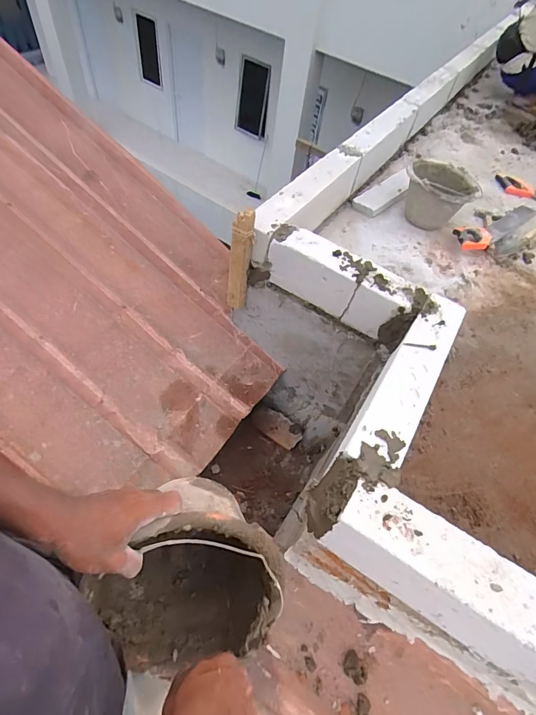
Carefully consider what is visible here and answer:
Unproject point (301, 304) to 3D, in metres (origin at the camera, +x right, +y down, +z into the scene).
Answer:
(0.097, -0.155, 1.116)

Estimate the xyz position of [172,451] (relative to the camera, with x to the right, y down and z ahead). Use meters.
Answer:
(-0.278, 0.276, 1.122)

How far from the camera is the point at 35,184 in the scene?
4.330ft

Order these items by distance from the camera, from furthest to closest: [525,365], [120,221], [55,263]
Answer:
[120,221] → [55,263] → [525,365]

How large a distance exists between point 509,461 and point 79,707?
3.049ft

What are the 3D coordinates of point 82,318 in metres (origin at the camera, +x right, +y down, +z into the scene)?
(-0.585, -0.124, 1.209)

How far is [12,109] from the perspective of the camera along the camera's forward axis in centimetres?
142.2

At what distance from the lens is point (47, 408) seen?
1.08 m

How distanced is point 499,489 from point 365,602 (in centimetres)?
38.4

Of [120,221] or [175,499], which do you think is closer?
[175,499]

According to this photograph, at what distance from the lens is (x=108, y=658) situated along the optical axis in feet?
1.35

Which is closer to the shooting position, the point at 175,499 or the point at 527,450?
the point at 175,499

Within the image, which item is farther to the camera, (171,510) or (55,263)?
(55,263)

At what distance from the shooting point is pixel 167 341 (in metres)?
1.28

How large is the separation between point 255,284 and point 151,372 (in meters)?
0.44

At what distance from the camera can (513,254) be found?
1.34 m

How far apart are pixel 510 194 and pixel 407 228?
0.57m

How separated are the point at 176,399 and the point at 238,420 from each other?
0.21 m

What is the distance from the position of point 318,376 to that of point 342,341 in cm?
19.4

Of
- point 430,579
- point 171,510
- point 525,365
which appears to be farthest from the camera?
point 525,365

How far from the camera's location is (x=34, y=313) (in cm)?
116.7

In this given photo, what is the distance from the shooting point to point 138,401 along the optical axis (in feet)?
3.90

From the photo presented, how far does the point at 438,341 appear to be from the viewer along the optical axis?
34.28 inches
